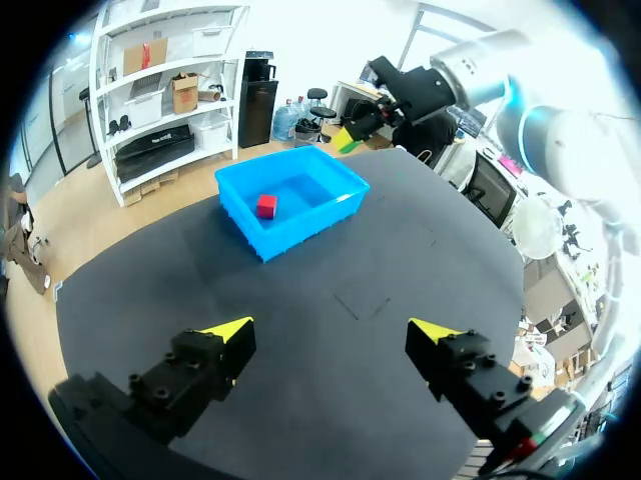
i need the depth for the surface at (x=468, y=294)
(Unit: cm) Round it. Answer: 36
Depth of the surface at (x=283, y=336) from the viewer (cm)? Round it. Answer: 24
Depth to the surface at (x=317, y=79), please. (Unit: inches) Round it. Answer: 75
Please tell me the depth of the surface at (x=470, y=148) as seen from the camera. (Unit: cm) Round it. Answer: 215
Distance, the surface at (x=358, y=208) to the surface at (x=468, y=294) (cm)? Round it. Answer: 30
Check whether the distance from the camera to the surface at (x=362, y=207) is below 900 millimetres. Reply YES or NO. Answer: YES
